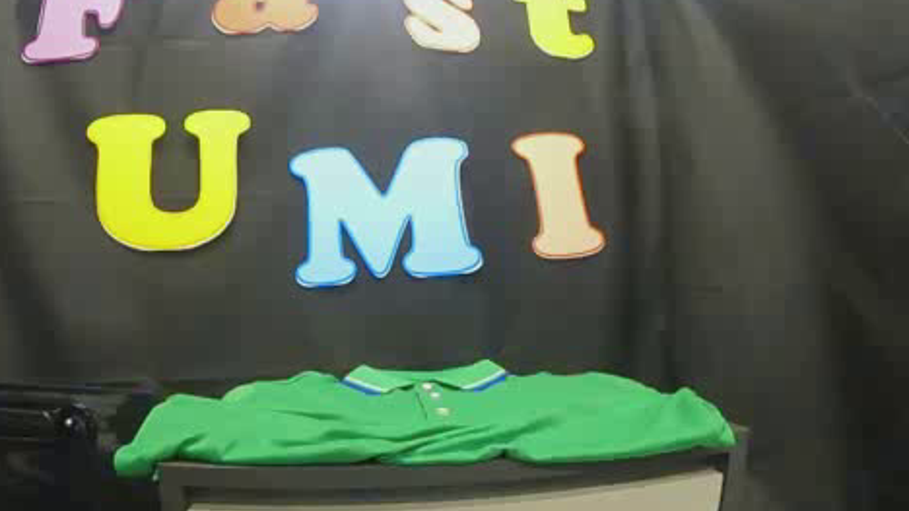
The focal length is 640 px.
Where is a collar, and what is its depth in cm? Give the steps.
Location: (467, 377)
Edges: (342, 382), (505, 374)
Span in pixels = sqrt((505 - 342)^2 + (382 - 374)^2) = 163 px
Real span: about 15.7 cm
Depth = focal length * real span / span in pixels = 640 * 15.7 / 163 = 61.6 cm
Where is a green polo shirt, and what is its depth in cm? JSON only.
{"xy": [216, 430], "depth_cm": 38.6}
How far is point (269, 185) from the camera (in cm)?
123.9
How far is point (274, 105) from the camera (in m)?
1.26
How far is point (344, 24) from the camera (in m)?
1.30
